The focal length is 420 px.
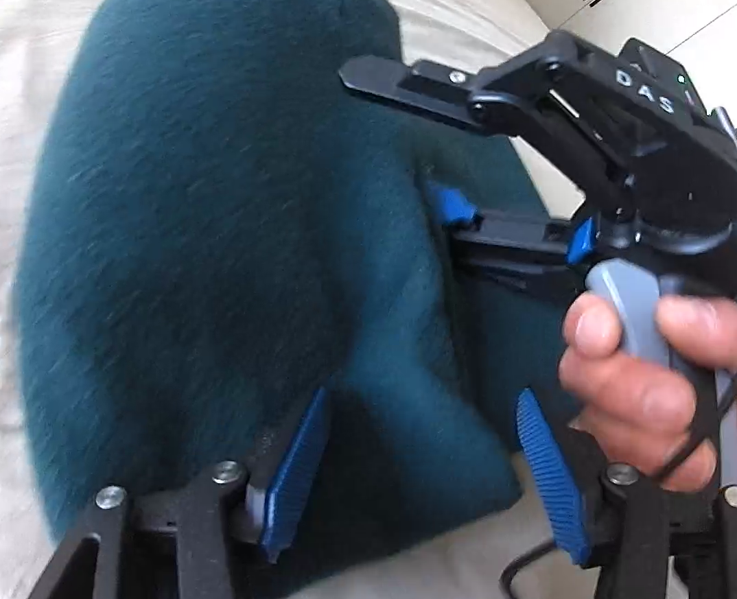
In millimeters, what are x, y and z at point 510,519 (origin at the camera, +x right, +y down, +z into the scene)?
(65, 107, 174)

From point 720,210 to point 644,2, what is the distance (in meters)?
1.86

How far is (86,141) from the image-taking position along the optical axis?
9.9cm

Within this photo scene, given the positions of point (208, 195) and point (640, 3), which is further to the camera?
point (640, 3)

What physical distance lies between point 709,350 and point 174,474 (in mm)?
182

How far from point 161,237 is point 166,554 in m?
0.08

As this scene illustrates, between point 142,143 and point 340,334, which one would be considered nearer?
point 142,143

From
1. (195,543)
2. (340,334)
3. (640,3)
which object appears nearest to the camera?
(195,543)

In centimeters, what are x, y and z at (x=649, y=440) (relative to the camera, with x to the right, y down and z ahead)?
(10.0, 5.3, 12.1)

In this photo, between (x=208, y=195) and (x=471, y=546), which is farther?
(x=471, y=546)

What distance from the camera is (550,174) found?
0.39 meters

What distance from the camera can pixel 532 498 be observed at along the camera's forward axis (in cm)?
18.8

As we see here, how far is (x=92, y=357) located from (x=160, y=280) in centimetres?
3.0

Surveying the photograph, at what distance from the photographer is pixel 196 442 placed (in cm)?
11.0

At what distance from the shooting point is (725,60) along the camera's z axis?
91.9 cm

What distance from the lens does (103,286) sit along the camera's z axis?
97mm

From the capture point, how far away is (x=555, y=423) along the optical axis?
9.2cm

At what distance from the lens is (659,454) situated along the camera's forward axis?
11.7 cm

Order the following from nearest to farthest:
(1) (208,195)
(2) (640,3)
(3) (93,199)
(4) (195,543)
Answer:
(4) (195,543), (3) (93,199), (1) (208,195), (2) (640,3)

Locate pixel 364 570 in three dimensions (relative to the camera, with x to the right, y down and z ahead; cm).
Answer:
(-0.4, 9.7, 12.7)

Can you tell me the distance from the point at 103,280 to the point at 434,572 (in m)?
0.15

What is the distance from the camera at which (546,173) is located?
38.7 cm

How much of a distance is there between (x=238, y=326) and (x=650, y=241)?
0.16 meters
